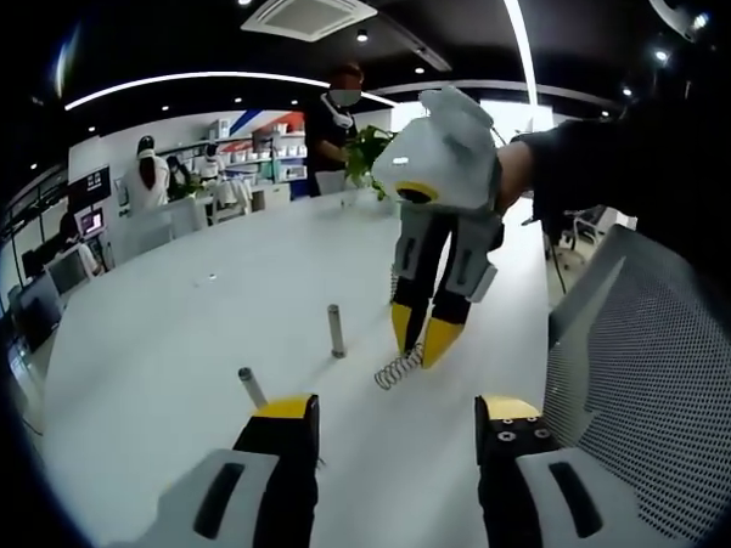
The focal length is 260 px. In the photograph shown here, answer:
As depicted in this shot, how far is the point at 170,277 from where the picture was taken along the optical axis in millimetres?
491

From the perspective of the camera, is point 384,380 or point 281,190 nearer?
point 384,380

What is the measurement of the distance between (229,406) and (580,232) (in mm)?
4112

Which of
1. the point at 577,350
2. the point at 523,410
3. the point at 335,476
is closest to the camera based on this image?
the point at 523,410

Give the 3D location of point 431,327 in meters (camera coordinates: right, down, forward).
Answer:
(0.050, 0.041, 0.189)

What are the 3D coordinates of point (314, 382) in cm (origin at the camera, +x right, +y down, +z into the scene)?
(-5.1, 10.5, 23.1)

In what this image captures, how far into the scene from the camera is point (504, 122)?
3.223 metres

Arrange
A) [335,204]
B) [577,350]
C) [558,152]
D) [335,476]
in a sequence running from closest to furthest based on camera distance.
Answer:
[335,476] → [558,152] → [577,350] → [335,204]

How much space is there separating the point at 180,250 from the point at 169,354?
0.593m

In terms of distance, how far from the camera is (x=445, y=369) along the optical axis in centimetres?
23.7

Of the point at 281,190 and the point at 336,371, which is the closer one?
the point at 336,371

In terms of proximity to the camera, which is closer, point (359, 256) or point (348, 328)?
point (348, 328)

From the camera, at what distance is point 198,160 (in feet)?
9.648

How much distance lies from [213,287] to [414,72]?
4870mm

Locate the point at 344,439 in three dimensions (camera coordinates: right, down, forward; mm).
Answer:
(-19, 130, 172)

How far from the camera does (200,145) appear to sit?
2.893 meters

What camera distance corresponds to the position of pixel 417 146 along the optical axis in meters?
0.138

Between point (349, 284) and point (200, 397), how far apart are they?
287 mm

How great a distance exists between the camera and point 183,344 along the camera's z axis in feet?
0.906

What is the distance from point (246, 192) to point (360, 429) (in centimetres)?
256.0

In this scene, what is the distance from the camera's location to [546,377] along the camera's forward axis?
217 millimetres

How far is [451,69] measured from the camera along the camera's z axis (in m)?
3.151

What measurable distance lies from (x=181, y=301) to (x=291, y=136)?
160.39 inches
